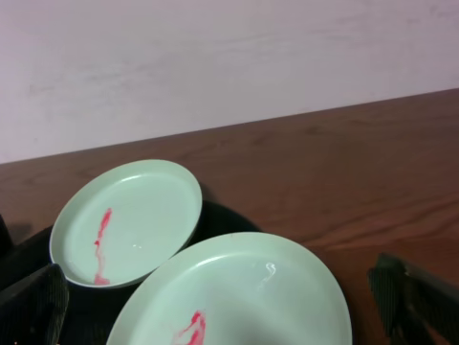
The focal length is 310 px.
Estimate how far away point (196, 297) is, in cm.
27.4
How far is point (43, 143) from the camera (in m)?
0.65
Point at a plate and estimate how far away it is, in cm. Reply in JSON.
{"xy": [246, 290], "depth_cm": 27.2}
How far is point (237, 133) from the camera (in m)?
0.58
